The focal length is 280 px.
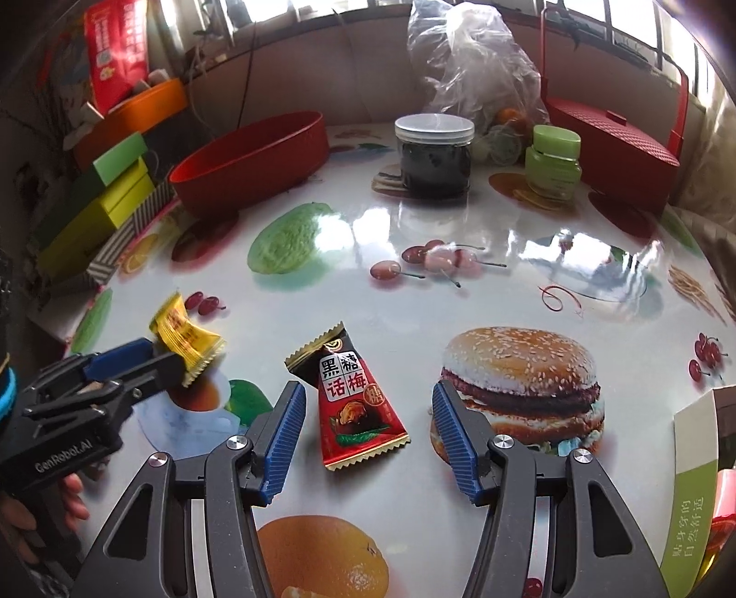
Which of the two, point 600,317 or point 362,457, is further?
point 600,317

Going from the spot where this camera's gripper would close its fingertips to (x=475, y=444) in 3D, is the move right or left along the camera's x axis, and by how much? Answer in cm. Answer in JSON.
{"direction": "right", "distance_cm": 3.2}

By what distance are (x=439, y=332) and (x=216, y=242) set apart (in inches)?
8.61

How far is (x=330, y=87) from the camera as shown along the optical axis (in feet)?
1.22

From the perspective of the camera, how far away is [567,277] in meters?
0.15

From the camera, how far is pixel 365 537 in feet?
0.30

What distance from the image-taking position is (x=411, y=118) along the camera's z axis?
0.21m

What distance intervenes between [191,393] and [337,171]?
260 millimetres

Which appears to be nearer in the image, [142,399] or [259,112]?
[142,399]

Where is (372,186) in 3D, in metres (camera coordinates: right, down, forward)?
(0.005, -0.121, 0.251)

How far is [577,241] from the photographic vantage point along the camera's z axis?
6.79 inches

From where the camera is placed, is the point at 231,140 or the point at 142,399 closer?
the point at 142,399

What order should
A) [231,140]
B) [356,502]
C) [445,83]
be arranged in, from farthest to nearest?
[231,140] > [445,83] > [356,502]

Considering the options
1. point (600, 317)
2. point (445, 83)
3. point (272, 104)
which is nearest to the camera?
point (600, 317)

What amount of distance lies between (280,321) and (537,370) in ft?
0.49

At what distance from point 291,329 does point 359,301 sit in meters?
0.04

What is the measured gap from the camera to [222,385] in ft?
0.48

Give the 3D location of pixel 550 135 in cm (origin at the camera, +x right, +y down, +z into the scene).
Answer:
(16.1, -15.6, 17.3)

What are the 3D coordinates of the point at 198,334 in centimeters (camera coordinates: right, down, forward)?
(-10.2, 1.3, 14.9)

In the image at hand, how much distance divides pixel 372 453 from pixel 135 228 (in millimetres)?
449

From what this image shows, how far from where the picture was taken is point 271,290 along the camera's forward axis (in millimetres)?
185

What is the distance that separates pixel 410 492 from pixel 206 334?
14.1 cm

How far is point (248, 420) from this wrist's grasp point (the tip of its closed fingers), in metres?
0.07

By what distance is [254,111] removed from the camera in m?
0.42

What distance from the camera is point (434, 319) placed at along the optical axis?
0.15 metres

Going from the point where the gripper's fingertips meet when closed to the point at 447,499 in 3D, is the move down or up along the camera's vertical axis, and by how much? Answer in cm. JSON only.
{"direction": "down", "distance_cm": 4.2}

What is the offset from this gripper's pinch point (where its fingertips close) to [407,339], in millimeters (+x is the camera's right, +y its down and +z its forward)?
(20, -23, 18)
